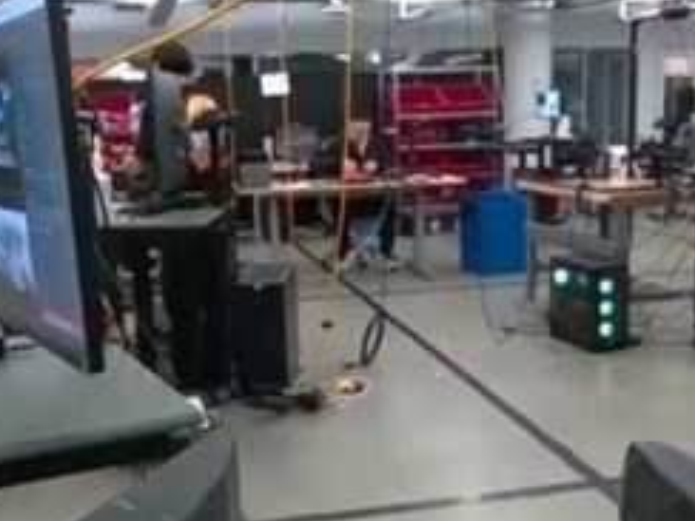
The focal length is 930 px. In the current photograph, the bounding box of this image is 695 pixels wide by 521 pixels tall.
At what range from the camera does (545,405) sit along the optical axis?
4.214 metres

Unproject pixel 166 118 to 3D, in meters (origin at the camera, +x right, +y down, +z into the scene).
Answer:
(-0.697, -0.543, 3.602)

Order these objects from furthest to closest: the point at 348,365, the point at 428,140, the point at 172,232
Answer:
the point at 428,140 > the point at 348,365 > the point at 172,232

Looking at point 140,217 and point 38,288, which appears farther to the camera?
point 140,217

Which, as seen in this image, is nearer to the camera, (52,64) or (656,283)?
(52,64)

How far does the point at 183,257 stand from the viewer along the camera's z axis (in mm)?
3949

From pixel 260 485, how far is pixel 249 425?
2.056 feet

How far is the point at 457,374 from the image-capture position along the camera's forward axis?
4668 mm

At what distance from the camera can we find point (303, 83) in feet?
19.455

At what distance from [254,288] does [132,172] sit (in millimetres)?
814

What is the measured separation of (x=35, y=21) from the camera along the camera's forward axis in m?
0.986

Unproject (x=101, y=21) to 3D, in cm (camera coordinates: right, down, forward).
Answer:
(-153.1, -147.6, 583.4)

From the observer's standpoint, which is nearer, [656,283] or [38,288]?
[38,288]

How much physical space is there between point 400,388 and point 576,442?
39.02 inches

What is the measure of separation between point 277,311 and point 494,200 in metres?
2.594

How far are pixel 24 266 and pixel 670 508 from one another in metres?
1.155

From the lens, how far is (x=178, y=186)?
3.668 m

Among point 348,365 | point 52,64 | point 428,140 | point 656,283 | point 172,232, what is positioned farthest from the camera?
point 428,140

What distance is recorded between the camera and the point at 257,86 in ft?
19.138

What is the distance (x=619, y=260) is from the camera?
5.120m

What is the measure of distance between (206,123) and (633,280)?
2.970 meters

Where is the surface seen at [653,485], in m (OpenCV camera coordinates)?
(0.032, 0.023, 0.095)

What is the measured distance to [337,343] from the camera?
5128mm
